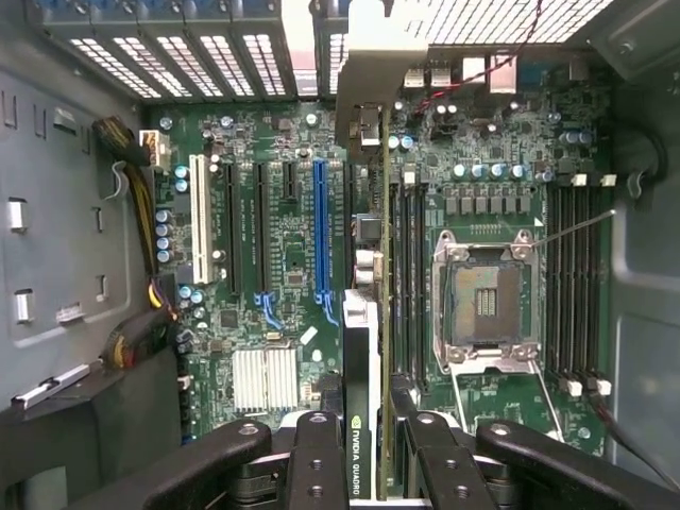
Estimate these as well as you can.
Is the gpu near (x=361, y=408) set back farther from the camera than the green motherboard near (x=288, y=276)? No
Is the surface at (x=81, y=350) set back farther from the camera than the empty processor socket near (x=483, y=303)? No
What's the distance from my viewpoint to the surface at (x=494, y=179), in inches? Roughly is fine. Around 12 in
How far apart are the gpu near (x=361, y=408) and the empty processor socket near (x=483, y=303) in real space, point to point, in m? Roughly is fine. Around 0.20 m
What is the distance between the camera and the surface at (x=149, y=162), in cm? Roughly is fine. Around 25 cm
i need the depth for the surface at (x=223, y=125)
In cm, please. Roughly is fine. Around 29 cm
